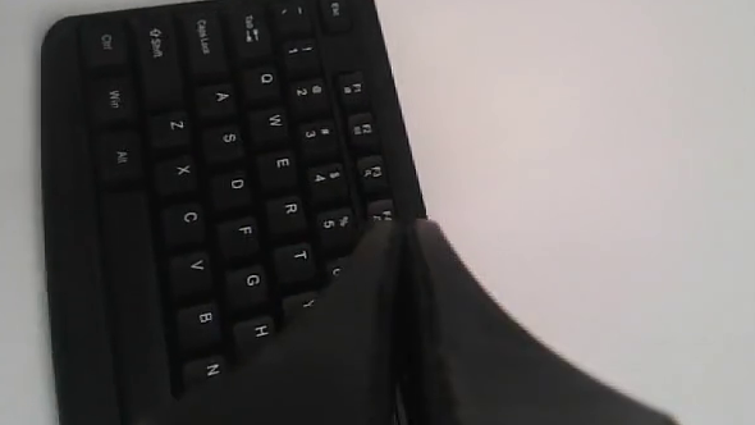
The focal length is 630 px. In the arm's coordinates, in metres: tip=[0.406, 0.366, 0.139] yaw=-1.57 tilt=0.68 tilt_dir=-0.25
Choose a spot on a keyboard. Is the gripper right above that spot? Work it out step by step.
Keyboard: at (225, 147)
Where the gripper would land: (321, 307)
Gap right in the picture: about -0.042 m
Gap up in the picture: about 0.061 m
Picture right, in the arm's axes = (cos(yaw), sin(yaw)) = (cos(-1.57), sin(-1.57)) = (0.001, -1.000)
Picture up, in the arm's axes = (-sin(yaw), cos(yaw)) = (1.000, 0.001)
Move = gap right * picture right + gap up * picture up = -0.042 * (0.001, -1.000) + 0.061 * (1.000, 0.001) = (0.061, 0.042) m
New position = tip + move = (0.406, 0.366) + (0.061, 0.042) = (0.467, 0.408) m
Length of the move = sqrt(0.061^2 + 0.042^2) = 0.074 m
Lined up (within 0.02 m)? 0.074 >= 0.02, so no
